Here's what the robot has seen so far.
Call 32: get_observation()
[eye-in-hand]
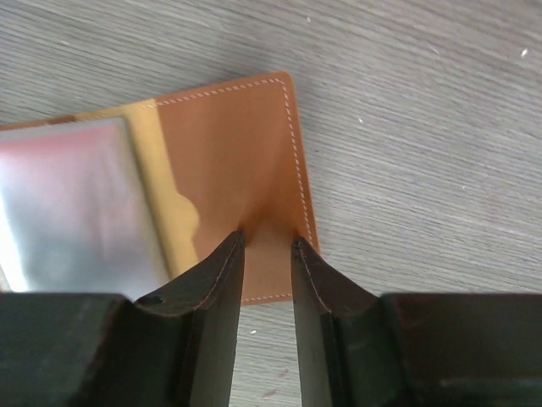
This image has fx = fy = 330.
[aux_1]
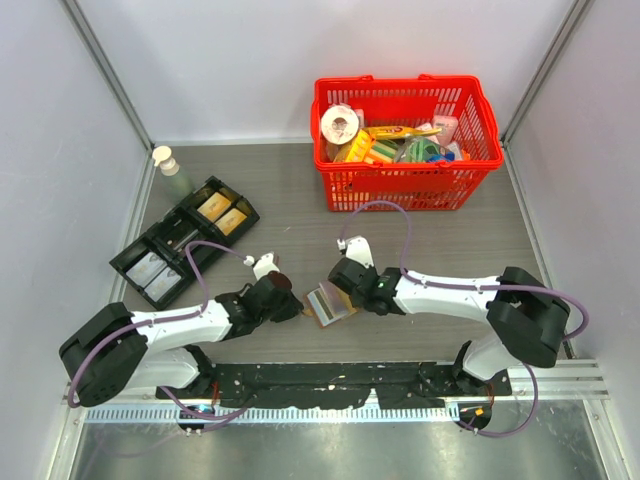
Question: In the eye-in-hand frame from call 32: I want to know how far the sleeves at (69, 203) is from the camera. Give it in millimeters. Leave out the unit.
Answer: 150

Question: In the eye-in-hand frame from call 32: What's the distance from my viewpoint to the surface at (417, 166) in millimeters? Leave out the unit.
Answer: 174

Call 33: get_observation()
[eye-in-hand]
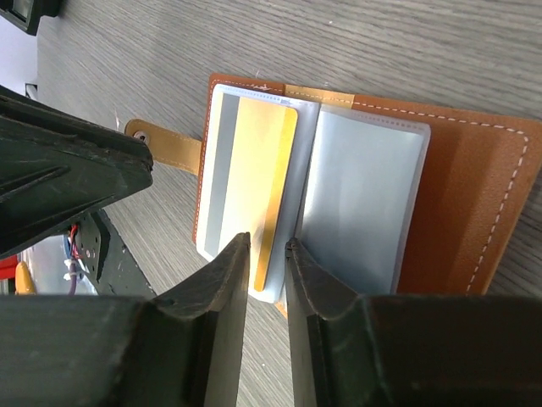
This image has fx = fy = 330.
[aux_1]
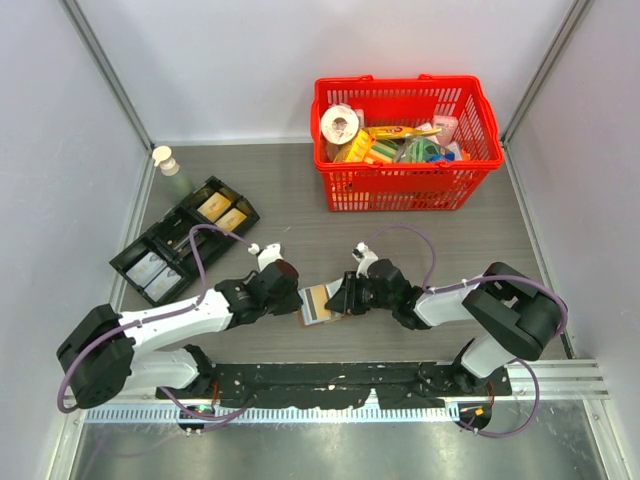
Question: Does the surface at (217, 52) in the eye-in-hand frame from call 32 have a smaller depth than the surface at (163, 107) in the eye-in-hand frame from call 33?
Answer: Yes

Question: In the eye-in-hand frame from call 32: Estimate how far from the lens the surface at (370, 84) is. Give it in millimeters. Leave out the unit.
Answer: 162

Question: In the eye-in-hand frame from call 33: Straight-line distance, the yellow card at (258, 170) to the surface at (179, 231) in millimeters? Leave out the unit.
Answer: 111

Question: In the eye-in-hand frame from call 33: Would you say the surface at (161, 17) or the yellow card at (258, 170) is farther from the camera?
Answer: surface at (161, 17)

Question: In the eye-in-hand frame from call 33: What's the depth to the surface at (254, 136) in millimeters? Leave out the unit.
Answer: 147

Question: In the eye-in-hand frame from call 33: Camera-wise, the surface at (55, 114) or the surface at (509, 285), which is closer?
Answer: surface at (509, 285)

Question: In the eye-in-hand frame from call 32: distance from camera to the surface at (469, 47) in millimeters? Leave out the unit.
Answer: 163

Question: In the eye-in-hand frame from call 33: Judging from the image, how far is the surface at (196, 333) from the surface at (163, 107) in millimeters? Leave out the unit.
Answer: 212

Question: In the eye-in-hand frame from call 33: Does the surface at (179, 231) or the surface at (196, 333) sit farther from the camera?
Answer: surface at (179, 231)

